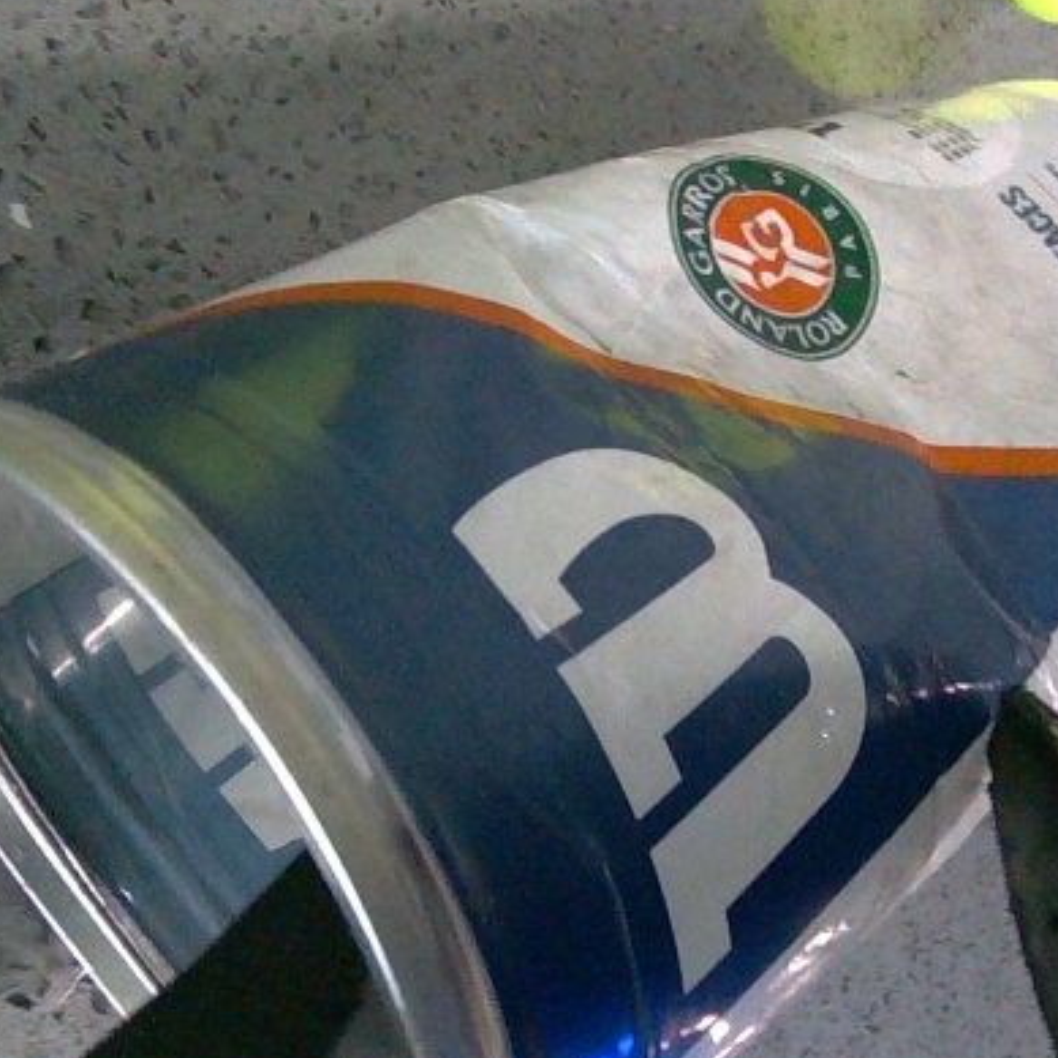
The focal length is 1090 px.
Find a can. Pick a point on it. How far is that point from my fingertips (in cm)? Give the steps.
Where the fingertips would meet: pixel (727, 734), depth ≈ 10.2 cm
Can: pixel (529, 558), depth ≈ 7.7 cm
Ahead = object depth - fingertip depth = 7.7 - 10.2 = -2.5 cm
Right of the fingertips ≈ -1.6 cm
Down from the fingertips ≈ -1.8 cm
Total distance = sqrt(ahead^2 + right^2 + down^2) = sqrt((-2.5)^2 + (-1.6)^2 + (-1.8)^2) = 3.5 cm
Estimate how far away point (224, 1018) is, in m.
0.06
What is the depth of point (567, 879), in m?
0.07
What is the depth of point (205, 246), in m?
0.13
